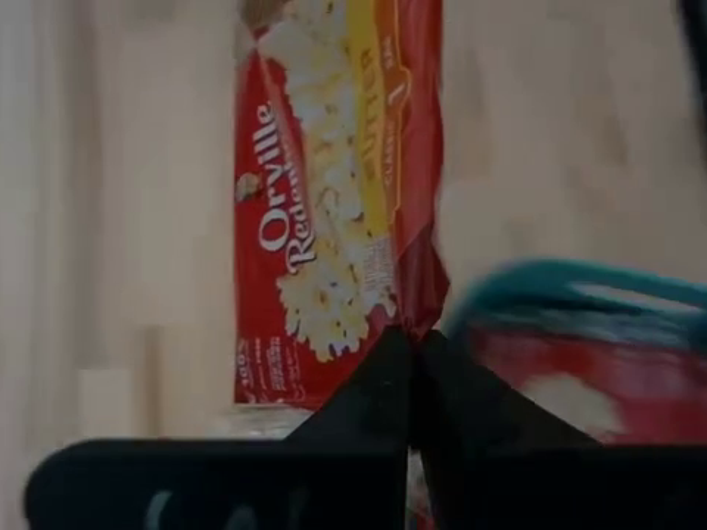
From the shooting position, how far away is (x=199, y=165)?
0.365m

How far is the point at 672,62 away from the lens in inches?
13.30

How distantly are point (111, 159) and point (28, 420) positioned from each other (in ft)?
0.655

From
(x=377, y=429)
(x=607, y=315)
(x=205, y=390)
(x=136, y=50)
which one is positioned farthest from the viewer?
(x=136, y=50)

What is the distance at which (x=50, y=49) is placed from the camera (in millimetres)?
398

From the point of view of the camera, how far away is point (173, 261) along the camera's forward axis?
1.165 ft

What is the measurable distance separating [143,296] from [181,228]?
5.6cm

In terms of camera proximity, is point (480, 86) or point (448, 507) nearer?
point (448, 507)

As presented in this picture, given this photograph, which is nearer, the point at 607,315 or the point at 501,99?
the point at 607,315

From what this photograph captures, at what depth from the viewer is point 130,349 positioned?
1.140 ft

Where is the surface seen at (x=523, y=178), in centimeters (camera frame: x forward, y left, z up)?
(33.7, -12.2, 6.2)

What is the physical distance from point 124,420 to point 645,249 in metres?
0.383

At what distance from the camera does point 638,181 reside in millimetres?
328

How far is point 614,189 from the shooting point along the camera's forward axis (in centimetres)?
32.9

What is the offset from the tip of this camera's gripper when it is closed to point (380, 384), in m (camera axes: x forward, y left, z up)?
(-0.034, 0.010, 0.001)

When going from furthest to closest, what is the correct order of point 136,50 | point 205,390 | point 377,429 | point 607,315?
point 136,50, point 205,390, point 607,315, point 377,429

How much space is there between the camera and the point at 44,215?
1.221ft

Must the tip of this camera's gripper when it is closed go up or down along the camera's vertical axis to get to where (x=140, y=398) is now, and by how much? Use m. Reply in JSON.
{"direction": "down", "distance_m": 0.074}

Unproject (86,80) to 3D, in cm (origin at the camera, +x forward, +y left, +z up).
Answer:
(38.9, 21.4, 14.8)

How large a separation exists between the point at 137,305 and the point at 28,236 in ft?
0.346

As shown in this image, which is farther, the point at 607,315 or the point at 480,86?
the point at 480,86

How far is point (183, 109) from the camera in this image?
1.228 ft

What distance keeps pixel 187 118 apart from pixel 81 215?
0.358 ft

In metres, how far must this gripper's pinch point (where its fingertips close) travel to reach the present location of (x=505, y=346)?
0.158

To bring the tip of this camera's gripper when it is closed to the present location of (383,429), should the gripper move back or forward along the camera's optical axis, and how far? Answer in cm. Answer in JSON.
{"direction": "back", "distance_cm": 4.8}

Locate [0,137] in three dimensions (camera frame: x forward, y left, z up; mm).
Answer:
(388, 280, 101)
